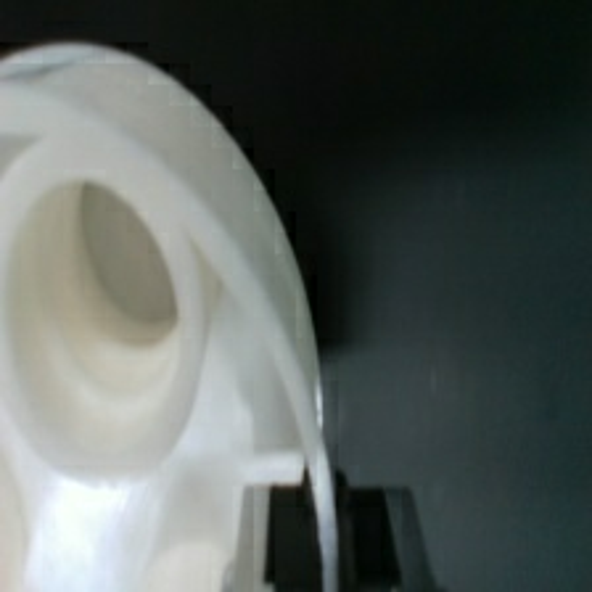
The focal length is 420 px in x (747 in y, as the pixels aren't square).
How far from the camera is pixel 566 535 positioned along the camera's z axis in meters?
0.123

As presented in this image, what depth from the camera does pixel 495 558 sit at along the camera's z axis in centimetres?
12.3

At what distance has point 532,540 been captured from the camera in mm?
123

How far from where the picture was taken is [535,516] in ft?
0.398

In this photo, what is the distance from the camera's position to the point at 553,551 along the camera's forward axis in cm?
12.4

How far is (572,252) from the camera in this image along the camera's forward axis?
105 mm

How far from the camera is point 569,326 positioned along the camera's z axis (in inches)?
4.31

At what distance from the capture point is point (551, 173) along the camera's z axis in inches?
3.98
